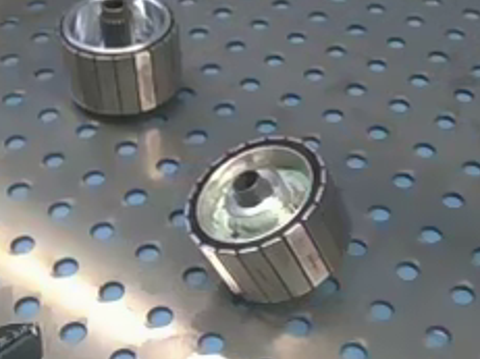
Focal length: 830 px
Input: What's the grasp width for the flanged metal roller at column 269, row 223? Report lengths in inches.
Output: ~1.5 inches
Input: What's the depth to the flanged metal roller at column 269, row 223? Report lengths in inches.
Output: ~8.5 inches
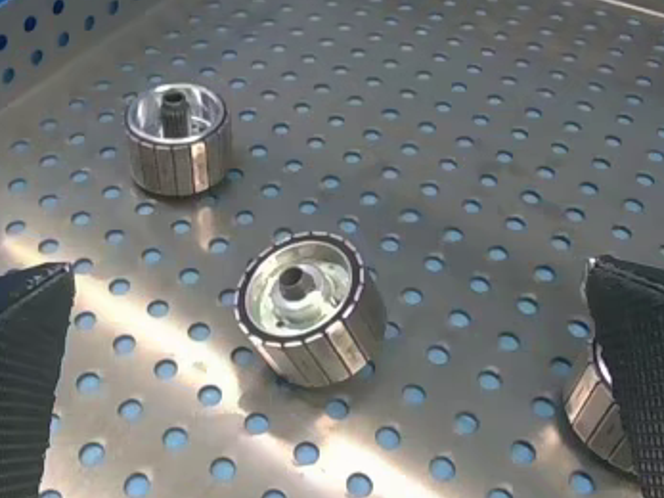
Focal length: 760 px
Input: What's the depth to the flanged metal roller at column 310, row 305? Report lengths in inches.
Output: ~8.4 inches
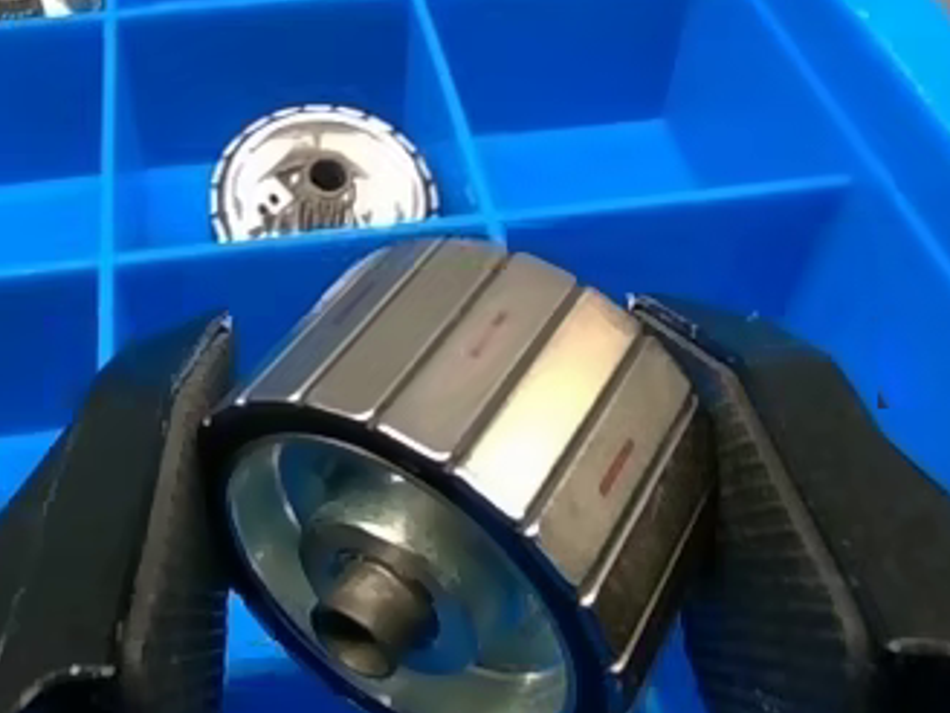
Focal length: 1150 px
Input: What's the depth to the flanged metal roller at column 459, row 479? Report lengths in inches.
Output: ~2.8 inches
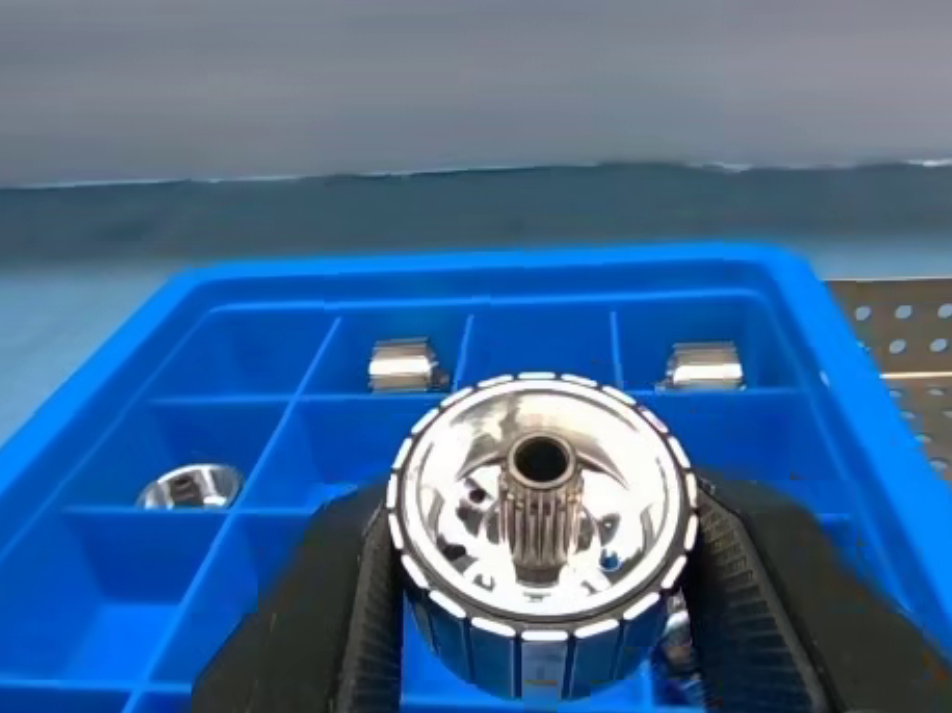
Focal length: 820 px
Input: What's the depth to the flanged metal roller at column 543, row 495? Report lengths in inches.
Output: ~3.4 inches
